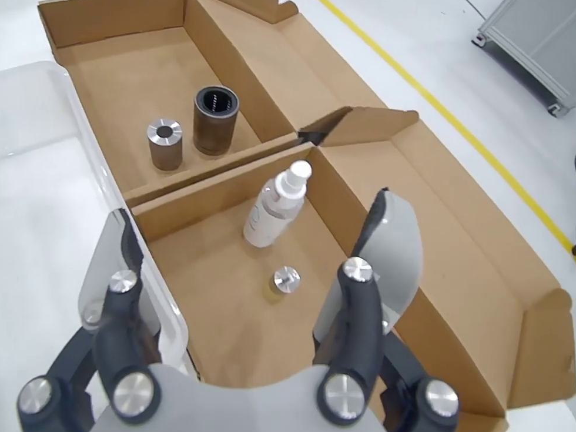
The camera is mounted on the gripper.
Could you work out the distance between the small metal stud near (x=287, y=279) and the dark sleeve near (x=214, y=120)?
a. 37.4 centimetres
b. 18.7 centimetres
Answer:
b.
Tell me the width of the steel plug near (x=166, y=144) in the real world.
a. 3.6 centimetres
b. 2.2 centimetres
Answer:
a.
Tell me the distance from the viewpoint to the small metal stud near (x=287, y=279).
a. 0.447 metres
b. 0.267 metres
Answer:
b.
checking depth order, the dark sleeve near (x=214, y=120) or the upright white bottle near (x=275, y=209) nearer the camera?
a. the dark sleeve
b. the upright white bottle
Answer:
b.
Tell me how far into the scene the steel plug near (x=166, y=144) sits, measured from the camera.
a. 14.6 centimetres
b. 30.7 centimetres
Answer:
b.
